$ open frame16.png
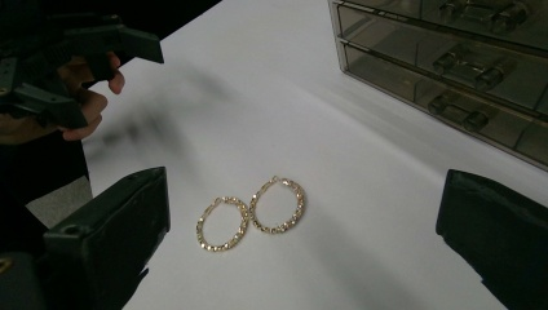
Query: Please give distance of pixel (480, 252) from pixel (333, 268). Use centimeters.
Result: 11.0 centimeters
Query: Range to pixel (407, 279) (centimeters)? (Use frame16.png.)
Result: 15.3 centimeters
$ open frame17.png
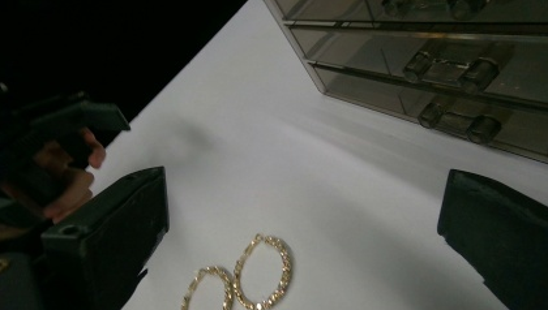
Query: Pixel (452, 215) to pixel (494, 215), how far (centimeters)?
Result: 1.4 centimeters
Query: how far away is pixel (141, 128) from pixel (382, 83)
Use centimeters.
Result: 39.5 centimeters
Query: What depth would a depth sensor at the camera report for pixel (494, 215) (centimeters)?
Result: 6.7 centimeters
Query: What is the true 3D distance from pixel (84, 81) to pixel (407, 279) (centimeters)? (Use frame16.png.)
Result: 32.5 centimeters
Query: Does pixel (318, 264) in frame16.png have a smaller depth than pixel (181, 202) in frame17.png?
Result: yep
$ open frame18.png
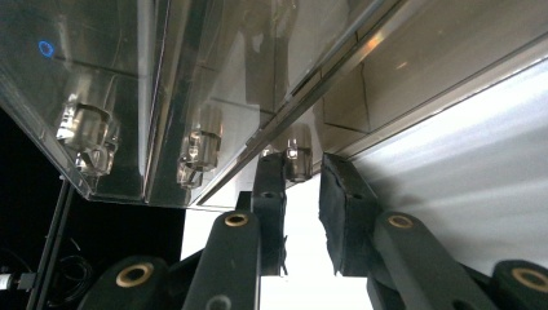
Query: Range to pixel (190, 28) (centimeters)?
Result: 4.4 centimeters
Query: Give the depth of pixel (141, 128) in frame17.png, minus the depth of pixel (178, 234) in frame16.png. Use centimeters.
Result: 22.6 centimeters
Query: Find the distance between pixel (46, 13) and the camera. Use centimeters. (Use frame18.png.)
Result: 4.3 centimeters
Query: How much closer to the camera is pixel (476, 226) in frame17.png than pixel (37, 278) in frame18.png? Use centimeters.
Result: 74.6 centimeters
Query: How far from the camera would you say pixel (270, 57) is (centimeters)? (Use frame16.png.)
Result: 33.3 centimeters
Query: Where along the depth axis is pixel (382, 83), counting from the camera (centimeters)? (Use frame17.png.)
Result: 16.9 centimeters
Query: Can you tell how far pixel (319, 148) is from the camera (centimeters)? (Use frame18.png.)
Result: 8.9 centimeters
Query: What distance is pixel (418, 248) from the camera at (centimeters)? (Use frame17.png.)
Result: 13.5 centimeters
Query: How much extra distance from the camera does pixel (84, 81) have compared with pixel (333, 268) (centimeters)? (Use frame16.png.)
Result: 11.0 centimeters
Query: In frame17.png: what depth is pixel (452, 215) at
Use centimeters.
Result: 8.0 centimeters
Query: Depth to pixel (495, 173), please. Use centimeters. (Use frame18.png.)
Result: 5.9 centimeters
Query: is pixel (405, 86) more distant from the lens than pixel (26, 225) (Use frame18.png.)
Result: nope
